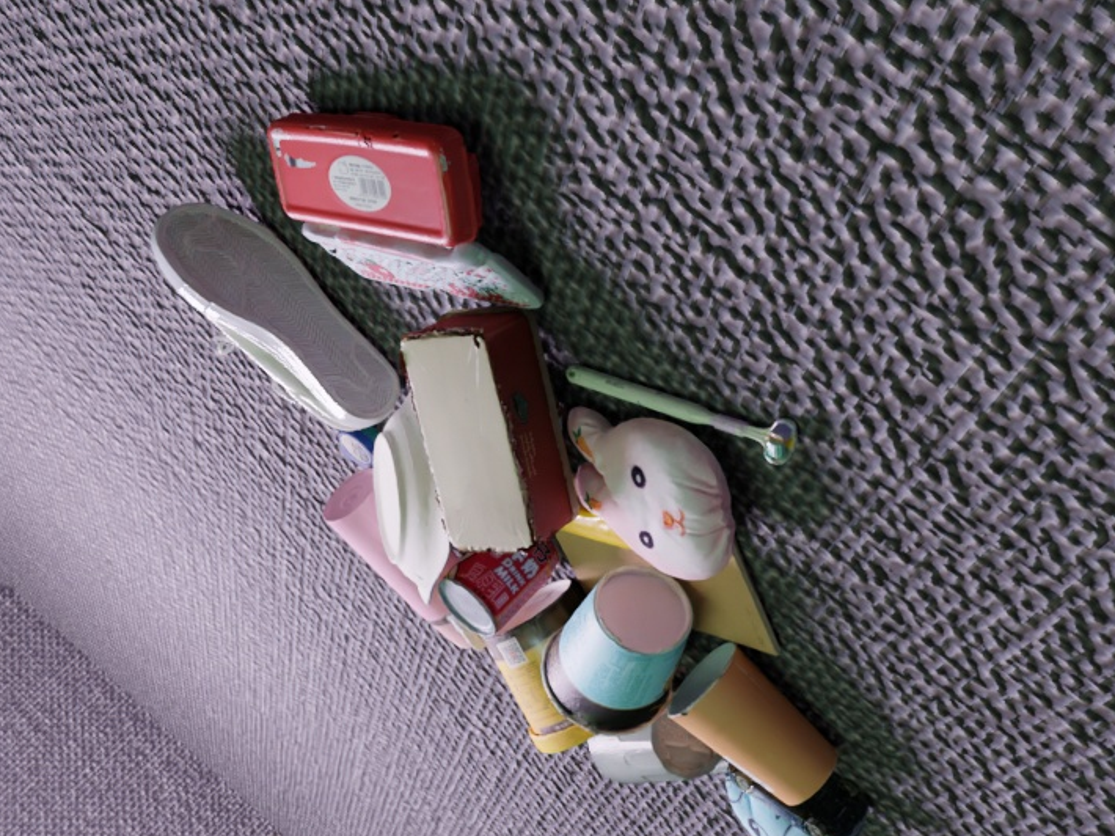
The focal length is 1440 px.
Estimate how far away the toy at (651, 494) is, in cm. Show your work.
Endpoints: (570, 409), (731, 563)
Actual span ≈ 15.6 cm
Apparent span = √((731 - 570)² + (563 - 409)²) = 223 px
Distance from the camera = focal length × actual span / apparent span = 1440 × 15.6 / 223 = 100.7 cm
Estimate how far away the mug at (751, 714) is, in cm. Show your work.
Endpoints: (691, 670), (826, 783)
Actual span ≈ 13.8 cm
Apparent span = √((826 - 691)² + (783 - 670)²) = 176 px
Distance from the camera = focal length × actual span / apparent span = 1440 × 13.8 / 176 = 112.9 cm
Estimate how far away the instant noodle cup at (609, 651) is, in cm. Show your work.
Endpoints: (677, 582), (571, 720)
Actual span ≈ 13.7 cm
Apparent span = √((677 - 571)² + (720 - 582)²) = 174 px
Distance from the camera = focal length × actual span / apparent span = 1440 × 13.7 / 174 = 113.4 cm
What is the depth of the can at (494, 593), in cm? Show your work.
Endpoints: (441, 600), (562, 560)
Actual span ≈ 10.9 cm
Apparent span = √((562 - 441)² + (600 - 560)²) = 127 px
Distance from the camera = focal length × actual span / apparent span = 1440 × 10.9 / 127 = 123.6 cm
